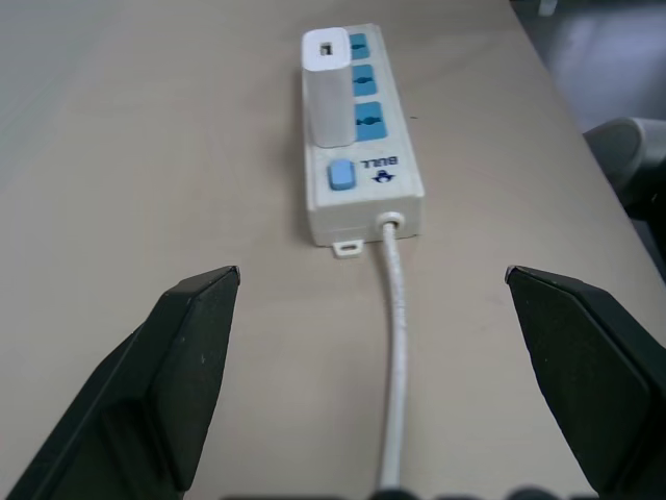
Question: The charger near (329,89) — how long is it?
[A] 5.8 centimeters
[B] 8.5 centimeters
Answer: [A] 5.8 centimeters

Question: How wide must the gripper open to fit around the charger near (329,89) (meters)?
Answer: 0.024 meters

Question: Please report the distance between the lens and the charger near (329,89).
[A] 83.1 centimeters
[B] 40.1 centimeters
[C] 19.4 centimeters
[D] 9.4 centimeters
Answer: [C] 19.4 centimeters

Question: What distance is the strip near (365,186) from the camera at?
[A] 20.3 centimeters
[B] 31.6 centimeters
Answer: [A] 20.3 centimeters

